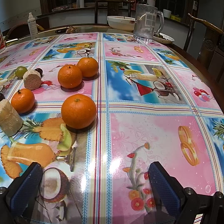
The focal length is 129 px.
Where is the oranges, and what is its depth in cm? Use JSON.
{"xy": [78, 111], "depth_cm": 11.8}
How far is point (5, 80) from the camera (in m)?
0.21
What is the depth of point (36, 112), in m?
0.15
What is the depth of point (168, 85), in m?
0.19
